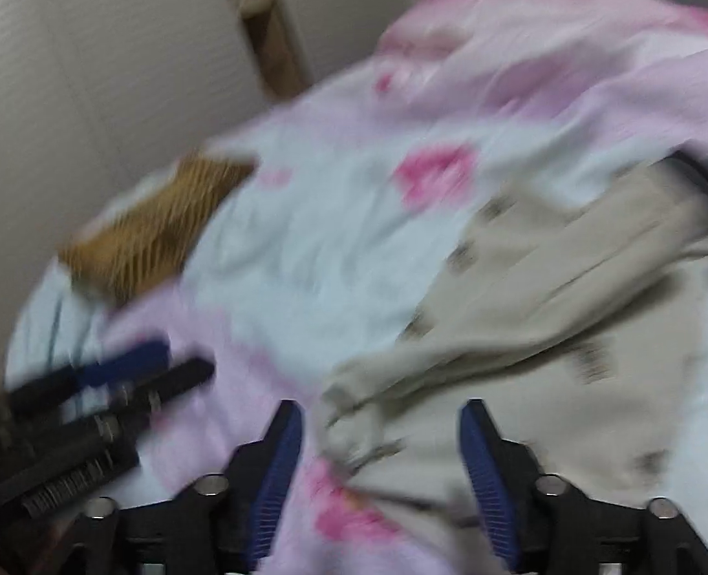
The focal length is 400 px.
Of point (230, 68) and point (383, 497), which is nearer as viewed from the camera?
point (383, 497)

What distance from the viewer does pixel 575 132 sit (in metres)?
0.269

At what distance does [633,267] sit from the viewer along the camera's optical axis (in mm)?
153

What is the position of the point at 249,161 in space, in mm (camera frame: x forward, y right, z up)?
(493, -137, 165)

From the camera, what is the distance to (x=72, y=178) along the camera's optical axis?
950mm

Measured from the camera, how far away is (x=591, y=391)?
0.469ft

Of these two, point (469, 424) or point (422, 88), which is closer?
point (469, 424)

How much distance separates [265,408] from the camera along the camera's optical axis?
0.246 metres

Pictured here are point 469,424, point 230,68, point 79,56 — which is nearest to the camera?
point 469,424

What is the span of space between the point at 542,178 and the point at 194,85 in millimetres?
1334

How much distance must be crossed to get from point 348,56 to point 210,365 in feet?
6.293

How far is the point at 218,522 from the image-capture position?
0.067m

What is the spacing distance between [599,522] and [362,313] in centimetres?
21.5

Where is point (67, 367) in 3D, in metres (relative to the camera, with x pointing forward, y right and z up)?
(0.173, -0.157, -0.042)

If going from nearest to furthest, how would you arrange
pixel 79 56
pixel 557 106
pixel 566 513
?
pixel 566 513, pixel 557 106, pixel 79 56

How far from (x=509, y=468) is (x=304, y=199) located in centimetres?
34.1

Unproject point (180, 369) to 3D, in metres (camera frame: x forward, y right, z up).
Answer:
(0.164, -0.078, -0.036)

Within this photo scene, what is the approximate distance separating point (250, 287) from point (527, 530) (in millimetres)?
309

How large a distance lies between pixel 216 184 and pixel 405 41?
44.6 cm

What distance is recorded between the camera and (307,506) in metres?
0.186

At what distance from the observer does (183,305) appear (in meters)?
0.376

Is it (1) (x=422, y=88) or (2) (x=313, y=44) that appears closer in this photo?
(1) (x=422, y=88)

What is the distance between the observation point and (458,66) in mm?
430
